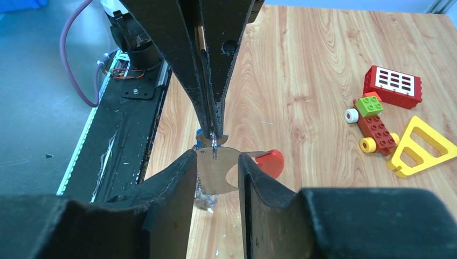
Can I get the width of the red block at (397,86)? (Unit: metres) Roughly is fine. Return JSON.

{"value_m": 0.07}

What's the camera's distance to the red block at (397,86)? (Unit: metres) Roughly is fine. Return JSON.

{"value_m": 0.46}

